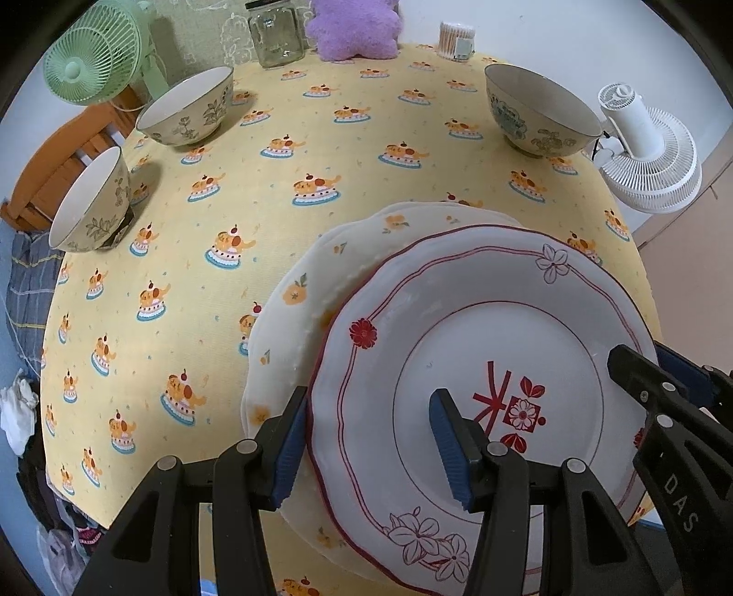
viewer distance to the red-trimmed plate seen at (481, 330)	0.130 metres
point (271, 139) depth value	0.230 metres
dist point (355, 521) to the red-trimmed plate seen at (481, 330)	0.102 metres
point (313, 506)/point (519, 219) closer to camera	Point (313, 506)
